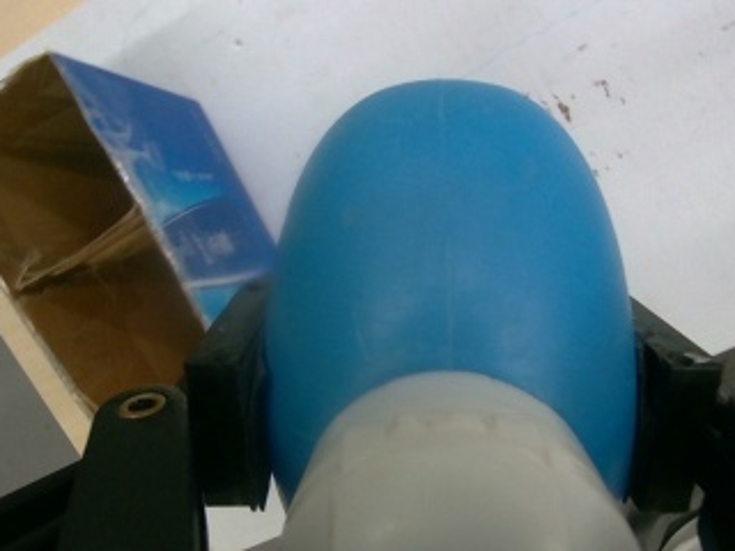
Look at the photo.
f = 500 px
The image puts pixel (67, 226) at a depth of 13.8 inches.
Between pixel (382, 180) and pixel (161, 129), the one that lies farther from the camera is pixel (161, 129).
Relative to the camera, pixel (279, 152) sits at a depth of 16.5 inches.
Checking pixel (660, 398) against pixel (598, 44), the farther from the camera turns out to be pixel (598, 44).
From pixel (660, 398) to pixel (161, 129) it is 13.1 inches.
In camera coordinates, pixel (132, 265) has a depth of 15.1 inches.
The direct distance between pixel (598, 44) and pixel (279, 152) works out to 10.4 inches.
